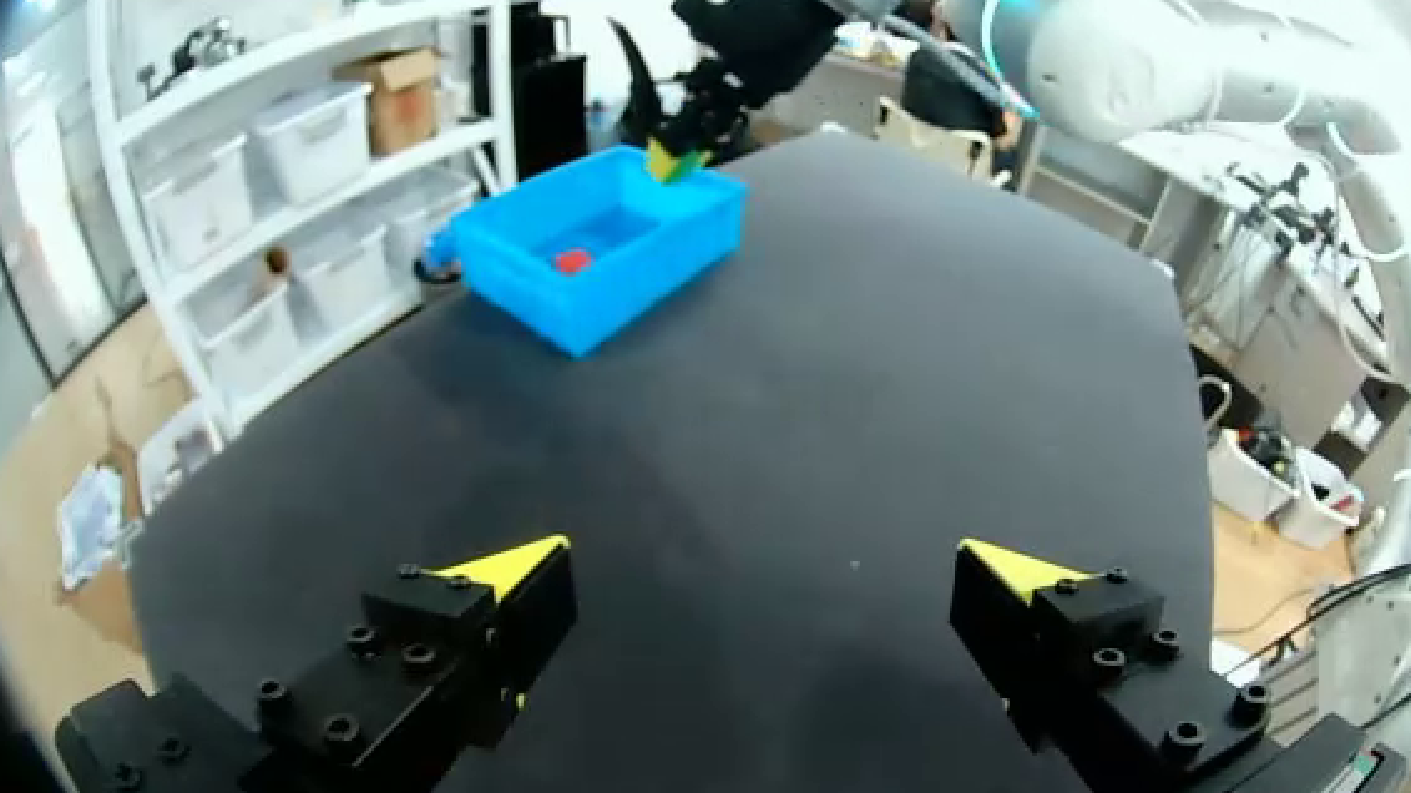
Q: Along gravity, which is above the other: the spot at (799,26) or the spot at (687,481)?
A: The spot at (799,26).
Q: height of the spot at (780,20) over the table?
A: 23.8 cm.
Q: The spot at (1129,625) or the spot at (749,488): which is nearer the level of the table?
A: The spot at (749,488).
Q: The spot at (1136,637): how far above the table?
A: 19.5 cm.
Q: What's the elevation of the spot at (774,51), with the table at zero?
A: 21.6 cm.
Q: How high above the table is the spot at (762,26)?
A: 23.2 cm.
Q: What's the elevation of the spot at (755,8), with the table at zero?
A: 24.4 cm.
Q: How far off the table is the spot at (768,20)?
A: 23.7 cm.
